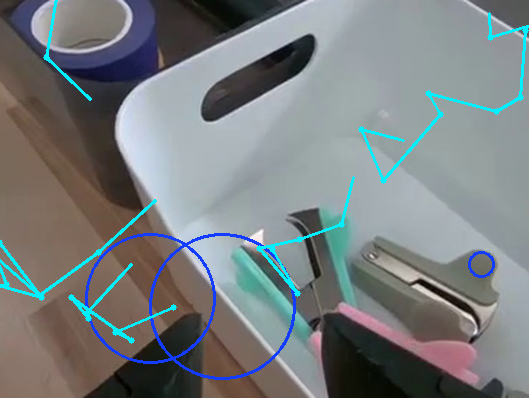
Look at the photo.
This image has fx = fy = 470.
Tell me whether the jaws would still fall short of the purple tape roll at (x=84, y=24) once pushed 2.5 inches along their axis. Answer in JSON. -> {"value": true}
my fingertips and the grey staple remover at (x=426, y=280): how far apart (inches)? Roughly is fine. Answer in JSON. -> {"value_in": 4}
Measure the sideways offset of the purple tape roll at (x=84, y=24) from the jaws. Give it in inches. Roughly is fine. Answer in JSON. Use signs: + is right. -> {"right_in": -3}
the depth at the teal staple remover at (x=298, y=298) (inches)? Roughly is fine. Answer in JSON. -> {"value_in": 7}
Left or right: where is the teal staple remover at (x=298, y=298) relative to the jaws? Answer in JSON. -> {"value": "right"}
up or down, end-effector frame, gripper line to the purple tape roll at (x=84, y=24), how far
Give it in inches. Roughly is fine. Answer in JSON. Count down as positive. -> {"down_in": -3}
